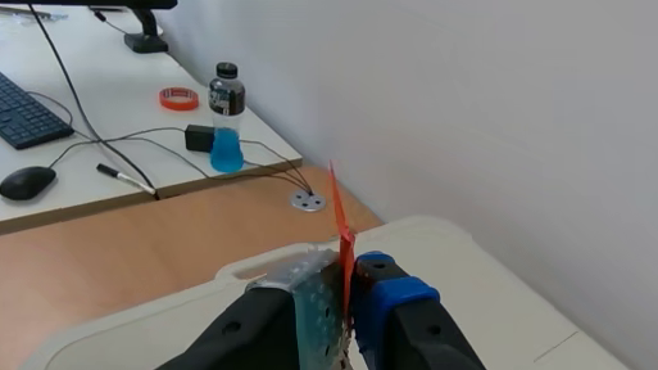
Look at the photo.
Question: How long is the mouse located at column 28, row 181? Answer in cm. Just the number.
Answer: 9

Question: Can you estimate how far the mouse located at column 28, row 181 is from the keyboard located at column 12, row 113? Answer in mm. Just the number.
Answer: 280

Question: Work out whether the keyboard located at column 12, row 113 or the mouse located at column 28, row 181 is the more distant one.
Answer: keyboard

